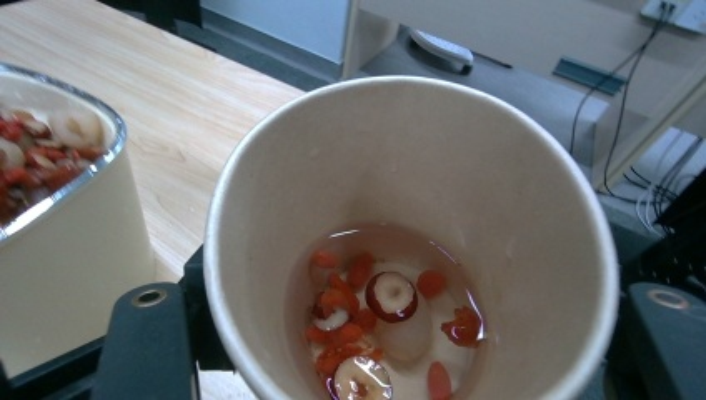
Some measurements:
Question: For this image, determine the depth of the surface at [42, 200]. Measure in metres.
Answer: Approximately 0.166 m.

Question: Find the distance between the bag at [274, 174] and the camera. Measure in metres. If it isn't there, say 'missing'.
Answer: missing

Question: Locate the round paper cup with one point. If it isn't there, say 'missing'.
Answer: [412, 234]

